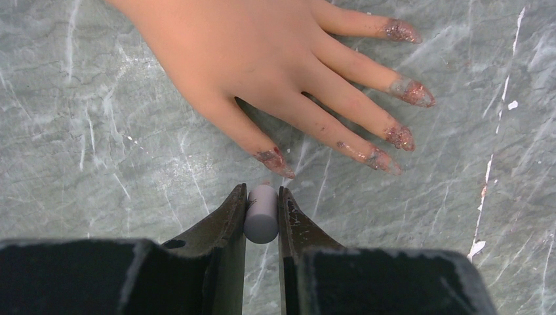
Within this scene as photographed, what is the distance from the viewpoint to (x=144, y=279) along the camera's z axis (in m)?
0.037

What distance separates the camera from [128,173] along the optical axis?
185mm

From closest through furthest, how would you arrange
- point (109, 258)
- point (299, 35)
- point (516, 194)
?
point (109, 258), point (299, 35), point (516, 194)

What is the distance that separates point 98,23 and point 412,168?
0.221 m

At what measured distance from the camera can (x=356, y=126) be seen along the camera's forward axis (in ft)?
0.629

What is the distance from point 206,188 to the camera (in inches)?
7.71

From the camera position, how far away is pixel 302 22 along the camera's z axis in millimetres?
140

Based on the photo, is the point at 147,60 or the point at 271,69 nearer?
the point at 271,69

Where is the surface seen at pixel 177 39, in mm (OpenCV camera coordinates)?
(-46, -55, 129)

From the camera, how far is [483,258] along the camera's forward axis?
255mm

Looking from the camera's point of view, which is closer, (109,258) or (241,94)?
(109,258)

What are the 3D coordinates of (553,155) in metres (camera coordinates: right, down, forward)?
(0.218, -0.003, 0.221)

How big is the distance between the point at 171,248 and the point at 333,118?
0.393 feet

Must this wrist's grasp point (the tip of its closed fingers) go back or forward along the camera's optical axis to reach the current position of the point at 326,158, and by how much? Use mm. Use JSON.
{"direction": "forward", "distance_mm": 49}

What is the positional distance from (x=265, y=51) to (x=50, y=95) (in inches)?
5.09

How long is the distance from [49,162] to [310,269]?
0.203 m

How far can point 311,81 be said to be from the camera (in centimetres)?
15.1

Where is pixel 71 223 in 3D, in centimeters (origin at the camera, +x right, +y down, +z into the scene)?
(-14.2, 4.4, 19.4)

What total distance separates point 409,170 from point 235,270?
164mm

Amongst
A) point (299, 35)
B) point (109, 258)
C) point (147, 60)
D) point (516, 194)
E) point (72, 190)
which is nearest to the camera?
point (109, 258)

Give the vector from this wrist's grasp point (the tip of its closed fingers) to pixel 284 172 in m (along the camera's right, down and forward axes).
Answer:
(0.011, -0.009, 0.032)

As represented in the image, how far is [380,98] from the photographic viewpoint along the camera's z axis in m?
0.186

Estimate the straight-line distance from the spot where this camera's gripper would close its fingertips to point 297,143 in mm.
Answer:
55

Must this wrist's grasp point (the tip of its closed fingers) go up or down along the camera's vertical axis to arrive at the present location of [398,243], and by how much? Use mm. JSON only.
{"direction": "down", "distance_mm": 53}

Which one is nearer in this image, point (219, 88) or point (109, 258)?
point (109, 258)

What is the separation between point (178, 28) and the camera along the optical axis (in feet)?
0.414

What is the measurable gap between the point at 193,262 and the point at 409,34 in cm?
16.3
